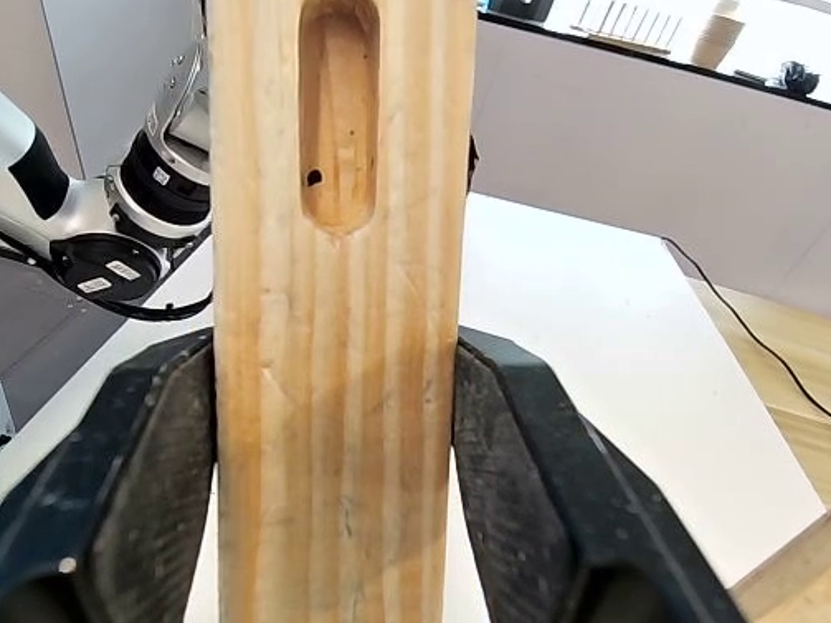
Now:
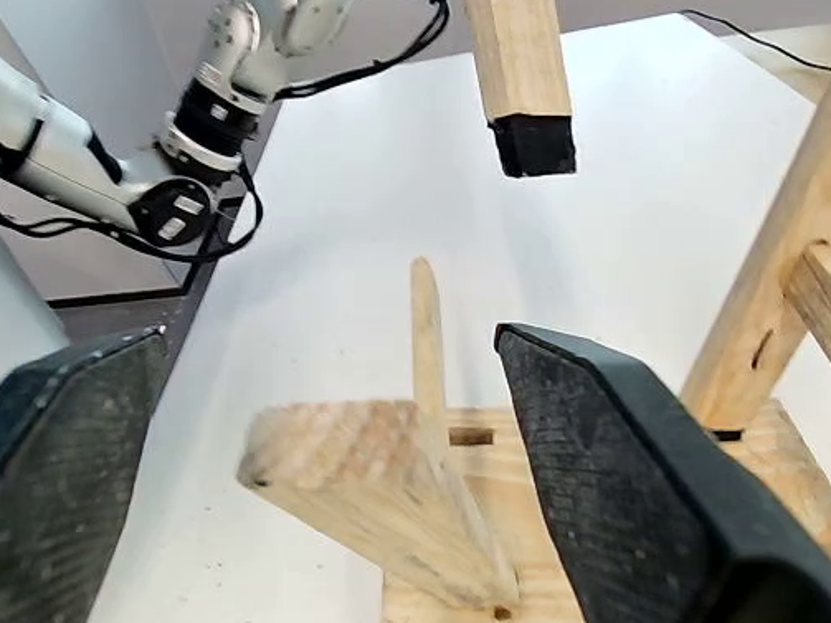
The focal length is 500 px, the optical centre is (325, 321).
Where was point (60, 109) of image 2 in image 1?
[2, 108]
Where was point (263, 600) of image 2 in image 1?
out of view
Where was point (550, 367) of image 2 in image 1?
on the gripper
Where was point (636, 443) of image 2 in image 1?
on the gripper
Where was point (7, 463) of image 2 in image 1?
on the gripper
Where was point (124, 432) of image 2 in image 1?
on the gripper
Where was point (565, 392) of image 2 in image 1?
on the gripper
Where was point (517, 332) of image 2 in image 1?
on the gripper
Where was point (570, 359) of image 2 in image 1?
on the gripper
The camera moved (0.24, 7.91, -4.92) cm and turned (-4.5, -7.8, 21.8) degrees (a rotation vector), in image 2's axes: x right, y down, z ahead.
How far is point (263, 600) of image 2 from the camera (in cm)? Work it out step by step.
In image 1: out of view, so can't triangulate
Estimated depth ~ 31.4 cm
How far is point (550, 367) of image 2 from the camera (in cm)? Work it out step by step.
In image 1: it moves with the camera, so can't triangulate
Estimated depth ~ 8.0 cm
